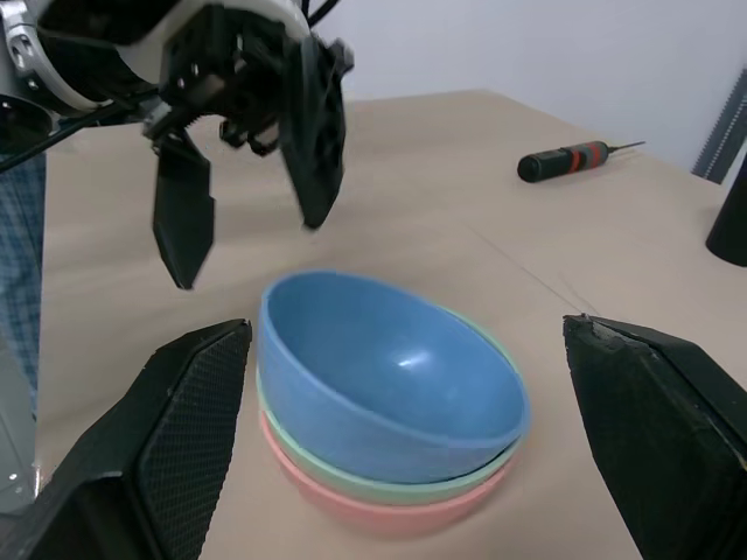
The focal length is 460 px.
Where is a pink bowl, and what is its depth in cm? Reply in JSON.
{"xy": [379, 519], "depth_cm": 20.0}
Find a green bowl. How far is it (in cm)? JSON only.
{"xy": [362, 489], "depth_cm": 18.3}
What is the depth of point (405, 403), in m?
0.26
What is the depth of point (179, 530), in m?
0.07
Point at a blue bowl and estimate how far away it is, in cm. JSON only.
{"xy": [388, 387], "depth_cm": 26.4}
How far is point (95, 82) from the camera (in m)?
0.25
